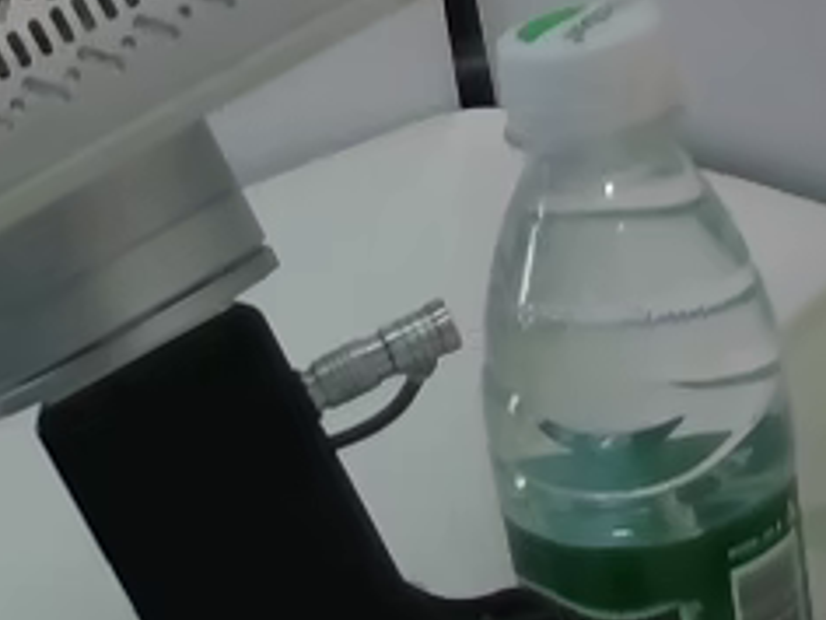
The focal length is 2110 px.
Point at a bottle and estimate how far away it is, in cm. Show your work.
Position in the image: (635, 380)
Endpoints: (491, 455), (790, 417)
Size in the image = √((790 − 491)² + (455 − 417)²) = 301 px
True size ≈ 5.8 cm
Depth = focal length × true size ÷ size in the image = 2110 × 5.8 ÷ 301 = 40.7 cm
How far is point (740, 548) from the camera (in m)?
0.42
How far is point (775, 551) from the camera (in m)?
0.42
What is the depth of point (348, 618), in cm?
35.0
